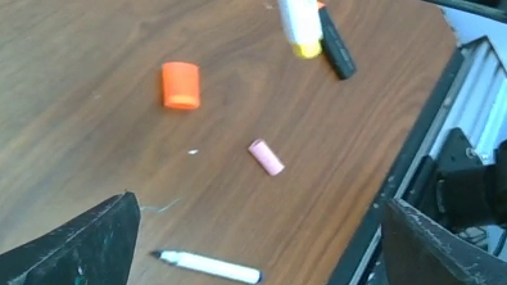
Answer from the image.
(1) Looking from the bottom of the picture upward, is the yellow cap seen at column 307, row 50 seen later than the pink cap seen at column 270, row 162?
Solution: Yes.
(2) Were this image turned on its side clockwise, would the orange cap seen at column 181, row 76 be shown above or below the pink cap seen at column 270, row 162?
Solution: Above.
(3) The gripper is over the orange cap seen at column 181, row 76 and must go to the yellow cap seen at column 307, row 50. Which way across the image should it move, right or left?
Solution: Right.
